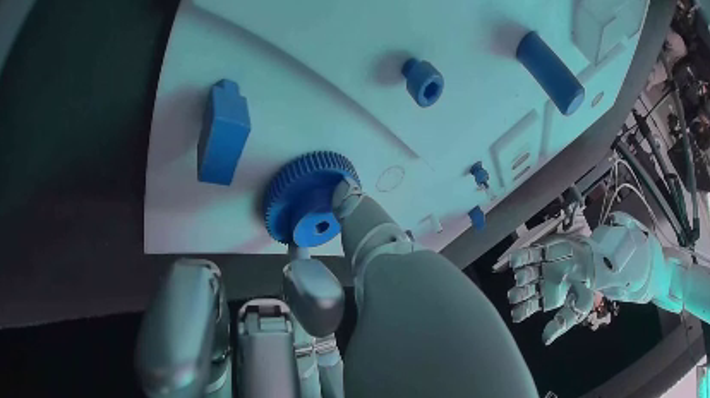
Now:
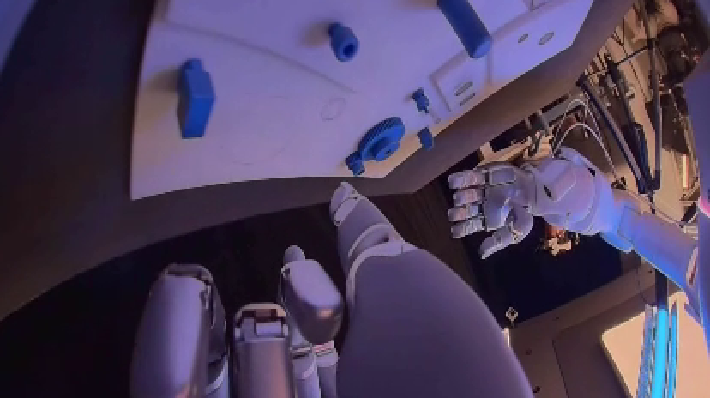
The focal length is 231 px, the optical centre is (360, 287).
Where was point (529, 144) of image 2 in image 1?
[562, 218]
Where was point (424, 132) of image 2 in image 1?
[475, 211]
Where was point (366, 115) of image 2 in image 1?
[422, 190]
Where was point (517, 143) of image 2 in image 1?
[550, 218]
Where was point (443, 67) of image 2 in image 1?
[504, 136]
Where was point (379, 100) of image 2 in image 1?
[438, 172]
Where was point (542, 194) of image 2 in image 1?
[602, 266]
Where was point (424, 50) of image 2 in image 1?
[490, 113]
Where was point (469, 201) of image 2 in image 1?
[527, 280]
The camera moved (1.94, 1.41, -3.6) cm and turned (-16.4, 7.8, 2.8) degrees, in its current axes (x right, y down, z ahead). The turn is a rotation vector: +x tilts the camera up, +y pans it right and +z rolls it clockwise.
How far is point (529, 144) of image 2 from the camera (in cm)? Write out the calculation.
Match in image 1: (562, 218)
Lens distortion: too large to triangulate
Depth by eye ≈ 121.1 cm
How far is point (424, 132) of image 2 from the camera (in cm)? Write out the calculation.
Match in image 1: (475, 211)
Lens distortion: too large to triangulate
Depth by eye ≈ 30.0 cm
